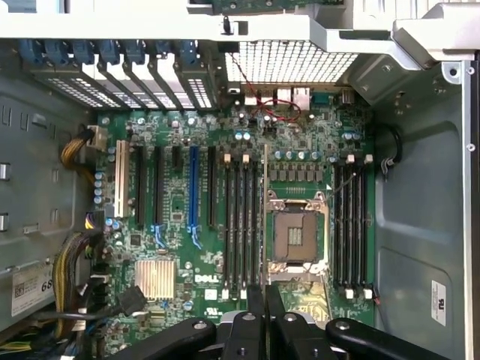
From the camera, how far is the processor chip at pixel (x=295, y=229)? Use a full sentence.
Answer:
In this image, the depth of the processor chip at pixel (x=295, y=229) is roughly 33.8 centimetres.
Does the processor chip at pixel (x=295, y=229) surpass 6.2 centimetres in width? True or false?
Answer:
False
